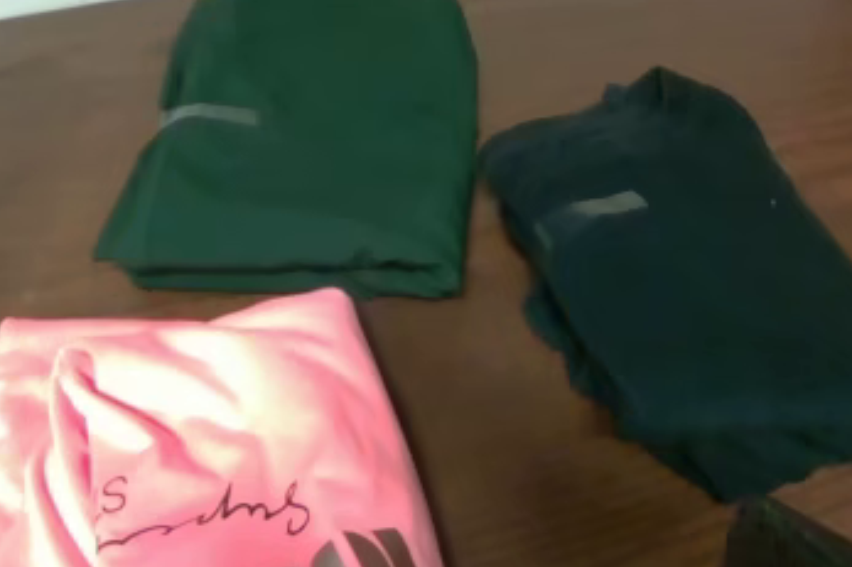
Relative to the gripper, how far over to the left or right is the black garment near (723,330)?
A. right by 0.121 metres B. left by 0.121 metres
A.
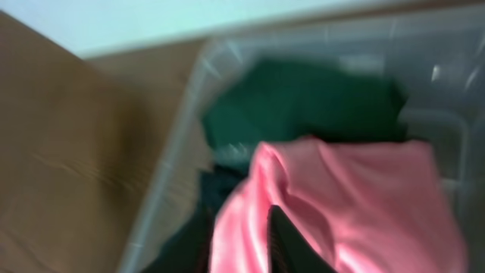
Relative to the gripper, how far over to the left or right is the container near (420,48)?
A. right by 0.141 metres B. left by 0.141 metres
A.
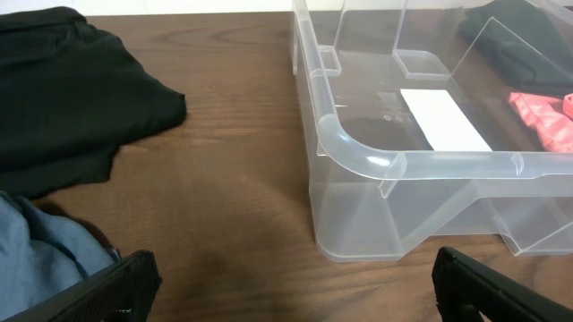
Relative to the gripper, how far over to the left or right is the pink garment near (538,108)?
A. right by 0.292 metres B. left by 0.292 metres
A.
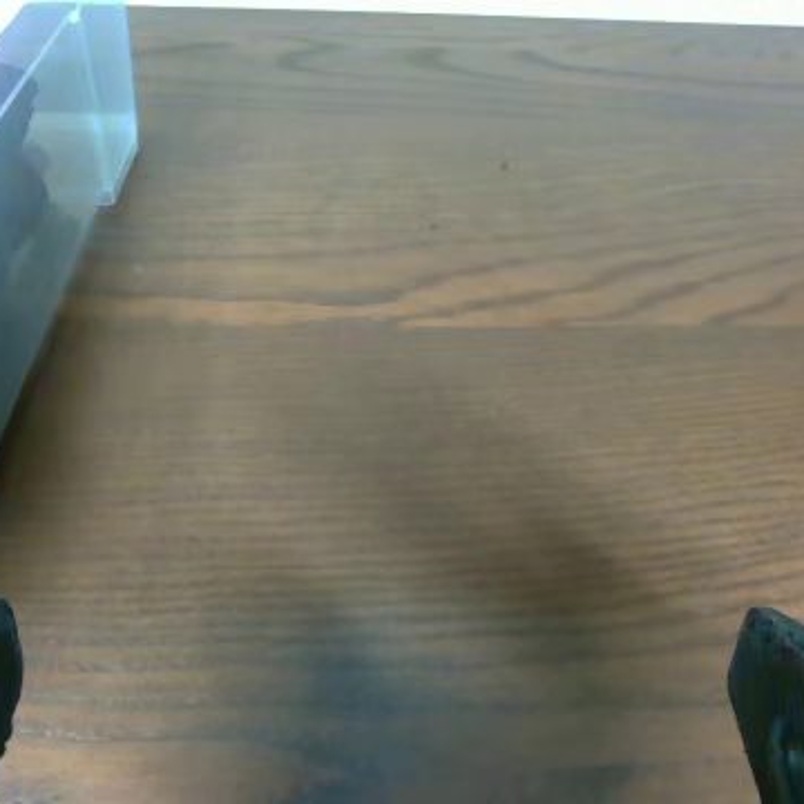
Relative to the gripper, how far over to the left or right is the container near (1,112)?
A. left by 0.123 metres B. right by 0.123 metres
A.
